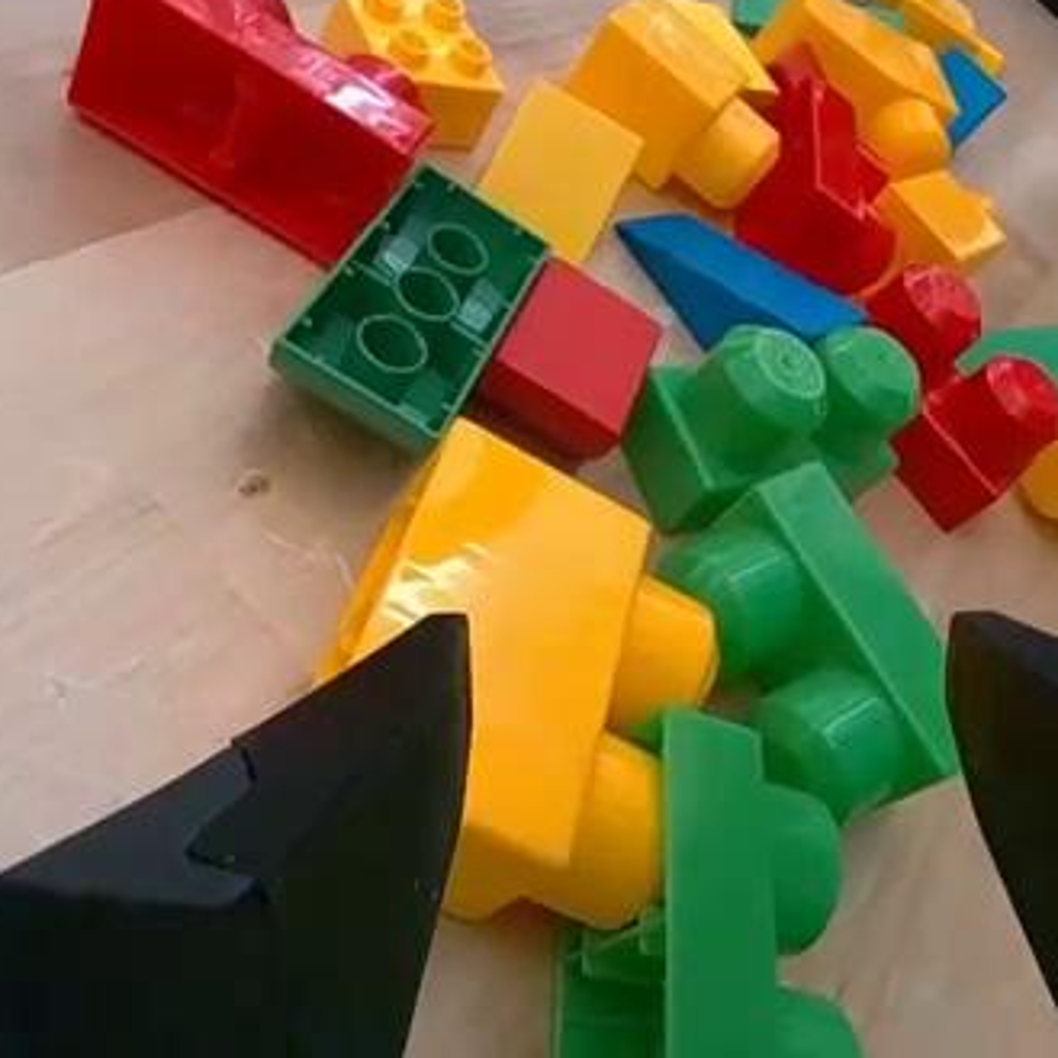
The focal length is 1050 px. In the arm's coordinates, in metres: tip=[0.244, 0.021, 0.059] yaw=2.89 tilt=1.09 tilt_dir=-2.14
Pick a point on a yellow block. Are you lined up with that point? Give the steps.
Yellow block: pixel (516, 657)
Going straight down, the gripper lands at: (513, 803)
Error right in the picture ≈ -0.001 m
Error up in the picture ≈ 0.021 m
Picture right, in the arm's axes = (cos(yaw), sin(yaw)) = (cos(2.89), sin(2.89)) = (-0.969, 0.249)
Picture up, in the arm's axes = (-sin(yaw), cos(yaw)) = (-0.249, -0.969)
Move = error right · picture right + error up · picture up = -0.001 · (-0.969, 0.249) + 0.021 · (-0.249, -0.969) = (-0.004, -0.021) m
Target = tip + move = (0.244, 0.021) + (-0.004, -0.021) = (0.240, 0.000) m
Distance to move = √((-0.004)² + (-0.021)²) = 0.021 m
Lined up (within 0.02 m)? 0.021 ≥ 0.02, so no
